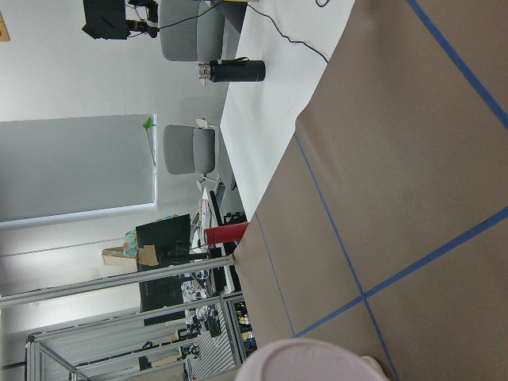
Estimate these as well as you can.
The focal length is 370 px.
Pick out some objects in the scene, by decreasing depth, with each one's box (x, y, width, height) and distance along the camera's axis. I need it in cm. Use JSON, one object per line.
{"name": "gray office chair", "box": [163, 125, 52, 54], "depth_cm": 312.8}
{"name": "red cylinder", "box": [205, 222, 43, 22], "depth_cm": 140.0}
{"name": "metal frame", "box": [0, 256, 234, 53], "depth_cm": 128.4}
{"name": "black thermos bottle", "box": [198, 57, 68, 26], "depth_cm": 121.2}
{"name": "black monitor", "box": [82, 0, 47, 40], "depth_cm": 113.5}

